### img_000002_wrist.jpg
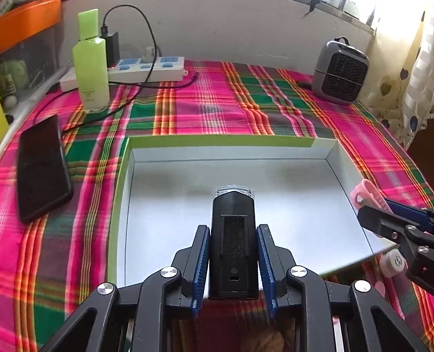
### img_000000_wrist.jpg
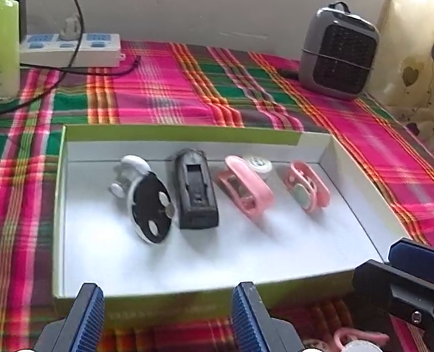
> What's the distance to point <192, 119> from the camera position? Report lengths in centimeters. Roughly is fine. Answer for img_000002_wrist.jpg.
Looks like 28 cm.
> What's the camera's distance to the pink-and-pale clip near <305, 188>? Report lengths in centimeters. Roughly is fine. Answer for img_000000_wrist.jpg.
28 cm, roughly.
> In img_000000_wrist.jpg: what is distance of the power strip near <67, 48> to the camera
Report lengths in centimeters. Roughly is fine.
The depth is 39 cm.
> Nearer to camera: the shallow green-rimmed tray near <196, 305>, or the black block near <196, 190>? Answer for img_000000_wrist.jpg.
the shallow green-rimmed tray
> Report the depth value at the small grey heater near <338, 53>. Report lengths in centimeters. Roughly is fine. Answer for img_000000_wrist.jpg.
Approximately 47 cm.
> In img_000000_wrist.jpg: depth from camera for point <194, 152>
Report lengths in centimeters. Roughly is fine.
26 cm, roughly.
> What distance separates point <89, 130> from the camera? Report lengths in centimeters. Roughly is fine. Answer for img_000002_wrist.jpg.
It's 25 cm away.
